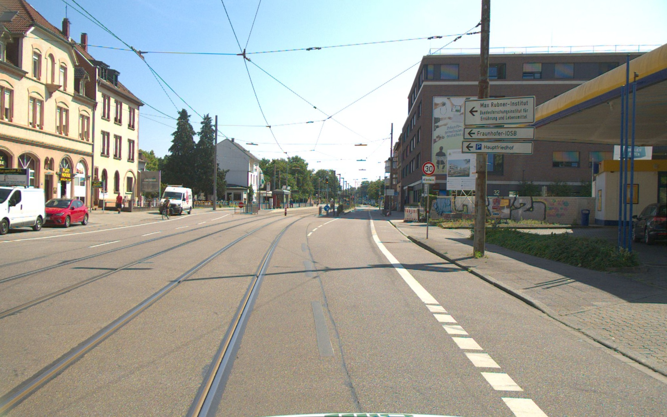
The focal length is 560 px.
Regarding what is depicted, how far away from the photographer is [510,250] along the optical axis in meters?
18.6

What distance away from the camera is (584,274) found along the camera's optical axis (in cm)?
1240

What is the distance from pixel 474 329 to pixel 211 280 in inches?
211

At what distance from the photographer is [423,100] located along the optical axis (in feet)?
208

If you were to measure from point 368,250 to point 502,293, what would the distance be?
861cm

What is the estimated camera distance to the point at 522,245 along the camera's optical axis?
61.6ft

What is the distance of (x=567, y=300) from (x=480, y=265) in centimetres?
499

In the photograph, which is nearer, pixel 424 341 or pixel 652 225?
pixel 424 341

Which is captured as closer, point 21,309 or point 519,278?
point 21,309

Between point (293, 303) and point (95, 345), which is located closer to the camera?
point (95, 345)

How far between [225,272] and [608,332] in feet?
24.4

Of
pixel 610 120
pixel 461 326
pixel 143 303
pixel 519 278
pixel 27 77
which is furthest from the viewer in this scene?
pixel 27 77

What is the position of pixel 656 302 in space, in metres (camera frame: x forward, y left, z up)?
(9.23, -5.23, -1.53)

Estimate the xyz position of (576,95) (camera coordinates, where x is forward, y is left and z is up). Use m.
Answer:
(20.58, -8.71, 3.82)

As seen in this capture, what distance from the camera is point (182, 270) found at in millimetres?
11960

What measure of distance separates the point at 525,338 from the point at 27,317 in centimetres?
614

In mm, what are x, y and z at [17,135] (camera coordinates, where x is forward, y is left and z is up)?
(38337, 21974, 4569)

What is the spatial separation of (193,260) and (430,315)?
7640 mm

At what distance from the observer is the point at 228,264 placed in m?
13.4

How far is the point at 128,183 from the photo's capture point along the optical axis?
198 feet

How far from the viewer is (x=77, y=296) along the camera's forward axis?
8.59 metres

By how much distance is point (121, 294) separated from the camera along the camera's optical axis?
28.9 ft

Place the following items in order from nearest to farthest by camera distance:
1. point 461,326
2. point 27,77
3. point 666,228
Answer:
1. point 461,326
2. point 666,228
3. point 27,77
